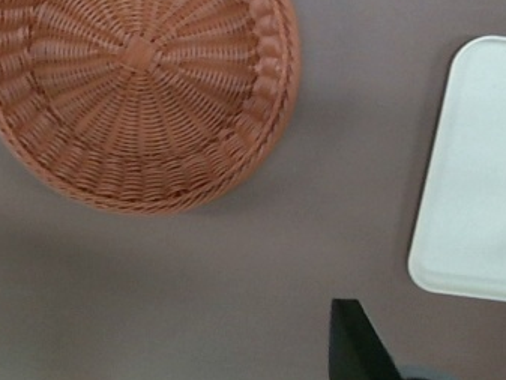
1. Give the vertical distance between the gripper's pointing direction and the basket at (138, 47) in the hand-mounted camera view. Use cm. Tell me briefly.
About 5.6 centimeters up.
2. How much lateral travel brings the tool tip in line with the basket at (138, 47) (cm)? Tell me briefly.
From here, 5.0 centimeters left.
